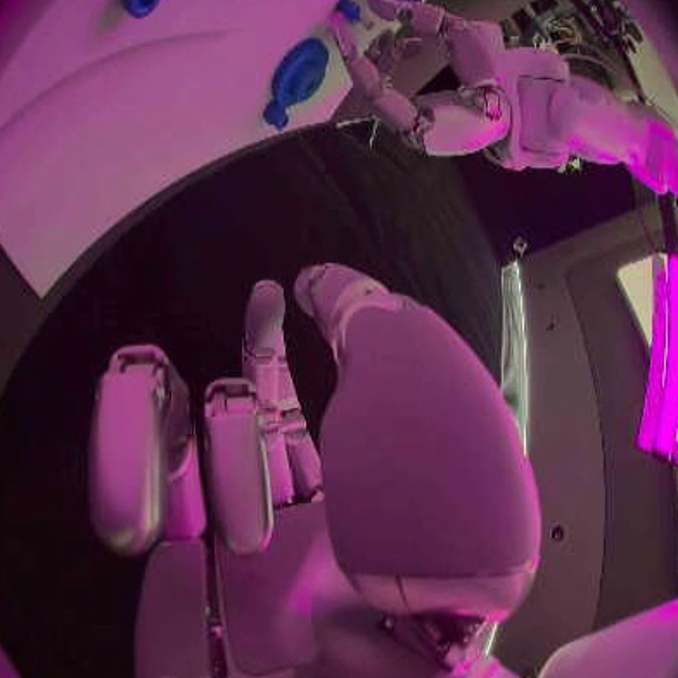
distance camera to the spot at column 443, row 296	1182 millimeters
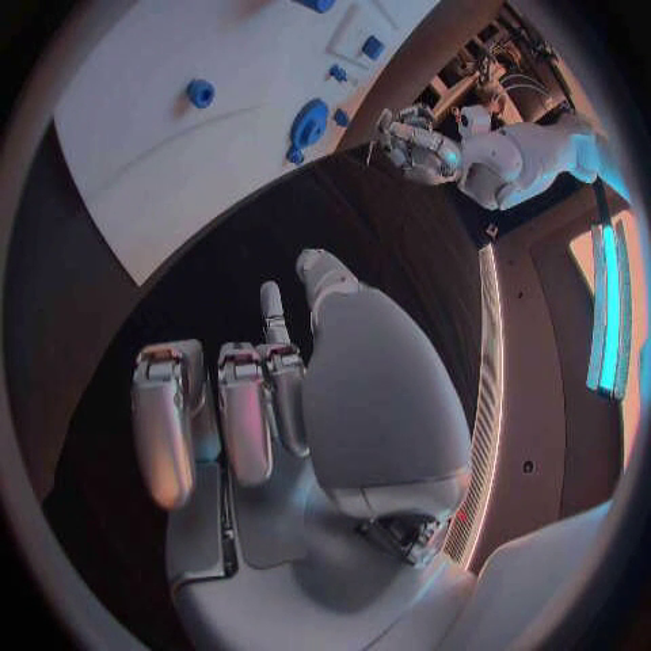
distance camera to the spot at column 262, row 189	238 millimeters
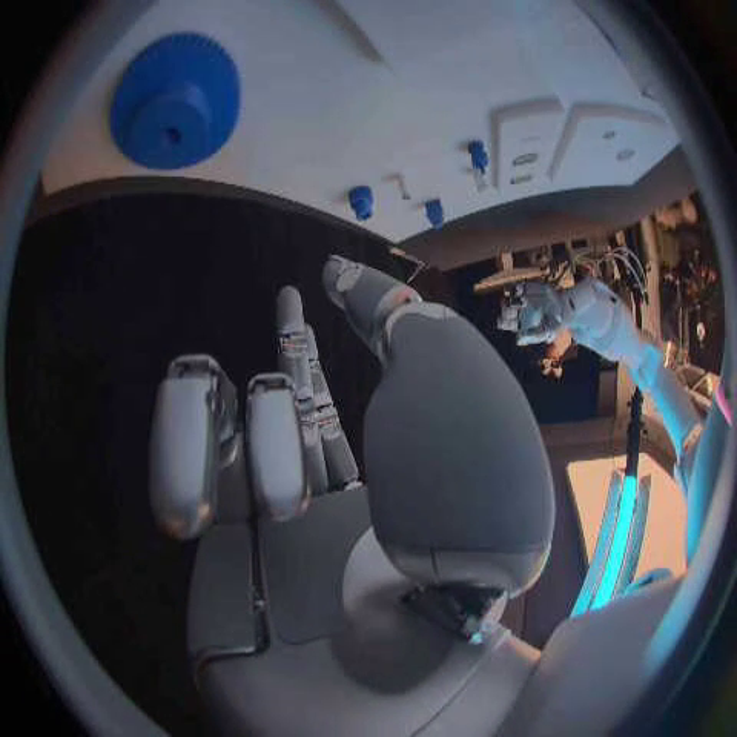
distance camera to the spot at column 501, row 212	243 millimeters
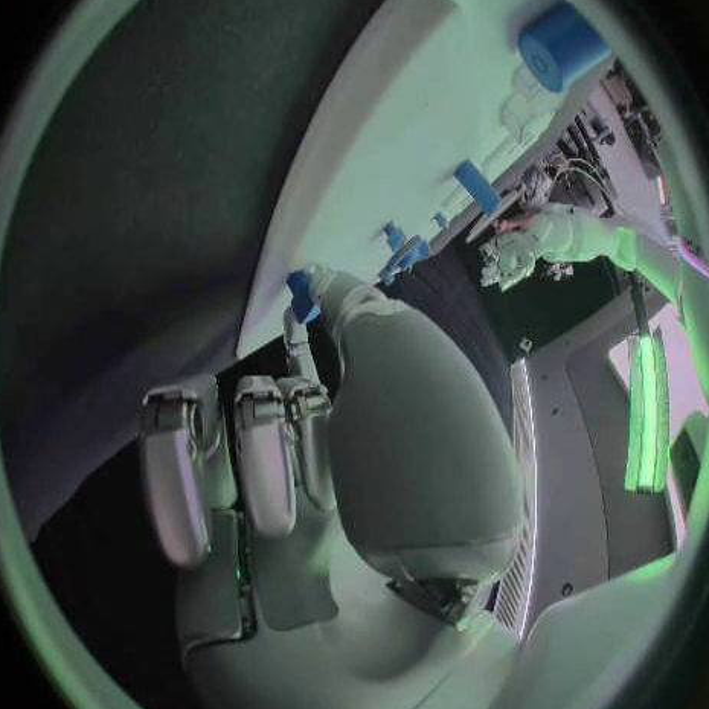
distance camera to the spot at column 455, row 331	1422 millimeters
